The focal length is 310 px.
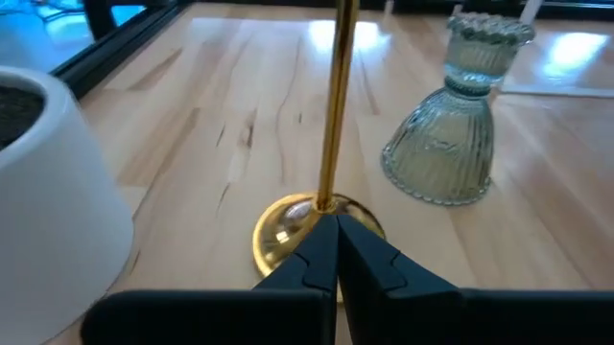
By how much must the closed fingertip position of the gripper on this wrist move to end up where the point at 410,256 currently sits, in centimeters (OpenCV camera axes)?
(4.2, 2.3, 5.0)

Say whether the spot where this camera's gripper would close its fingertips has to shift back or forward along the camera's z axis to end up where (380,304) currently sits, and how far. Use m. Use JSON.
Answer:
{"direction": "back", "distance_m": 0.049}

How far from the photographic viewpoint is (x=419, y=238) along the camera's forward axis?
0.168m

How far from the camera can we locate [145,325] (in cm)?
3.6

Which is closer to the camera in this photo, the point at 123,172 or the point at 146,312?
the point at 146,312

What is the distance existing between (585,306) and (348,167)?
17.6cm

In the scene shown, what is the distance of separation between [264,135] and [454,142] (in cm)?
13.0

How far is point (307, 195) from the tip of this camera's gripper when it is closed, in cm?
7.2

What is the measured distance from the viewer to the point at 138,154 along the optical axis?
0.212m

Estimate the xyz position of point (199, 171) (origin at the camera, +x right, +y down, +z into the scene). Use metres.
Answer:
(-0.072, -0.003, 0.203)

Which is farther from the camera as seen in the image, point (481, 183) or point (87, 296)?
point (481, 183)

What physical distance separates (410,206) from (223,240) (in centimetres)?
10.9

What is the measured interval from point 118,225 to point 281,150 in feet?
0.367

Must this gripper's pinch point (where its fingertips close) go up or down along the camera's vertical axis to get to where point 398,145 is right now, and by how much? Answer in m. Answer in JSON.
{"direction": "up", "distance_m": 0.039}

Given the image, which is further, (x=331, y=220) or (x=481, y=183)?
(x=481, y=183)

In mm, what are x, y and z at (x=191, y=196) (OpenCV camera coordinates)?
(-70, 13, 185)

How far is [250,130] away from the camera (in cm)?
23.8

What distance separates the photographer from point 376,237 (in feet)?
0.277

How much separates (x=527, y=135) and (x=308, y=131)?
0.575ft

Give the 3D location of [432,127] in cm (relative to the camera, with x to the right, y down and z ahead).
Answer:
(7.2, -2.8, 18.2)

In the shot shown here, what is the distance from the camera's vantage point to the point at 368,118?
257 millimetres

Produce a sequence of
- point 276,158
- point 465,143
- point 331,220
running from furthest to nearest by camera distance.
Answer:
point 276,158 → point 465,143 → point 331,220

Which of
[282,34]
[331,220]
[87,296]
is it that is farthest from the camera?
[282,34]

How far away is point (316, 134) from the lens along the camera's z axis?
0.777 feet

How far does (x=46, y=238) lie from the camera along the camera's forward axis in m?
0.108

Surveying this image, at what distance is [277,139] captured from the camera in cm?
23.1

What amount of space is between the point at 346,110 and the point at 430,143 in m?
0.098
